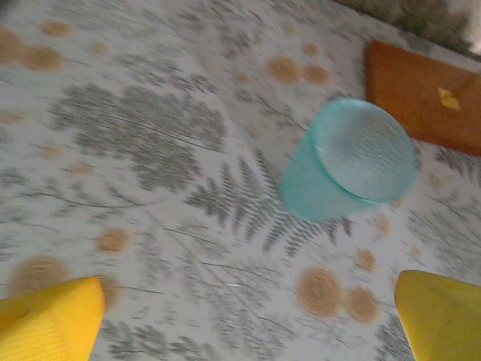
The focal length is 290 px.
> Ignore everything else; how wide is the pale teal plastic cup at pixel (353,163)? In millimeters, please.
100 millimeters or so.
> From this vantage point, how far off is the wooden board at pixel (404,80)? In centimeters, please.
I'd estimate 35 centimeters.
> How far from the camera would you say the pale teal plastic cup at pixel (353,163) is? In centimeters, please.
Estimated at 21 centimeters.
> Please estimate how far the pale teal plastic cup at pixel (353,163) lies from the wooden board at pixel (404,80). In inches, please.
Somewhere around 8 inches.
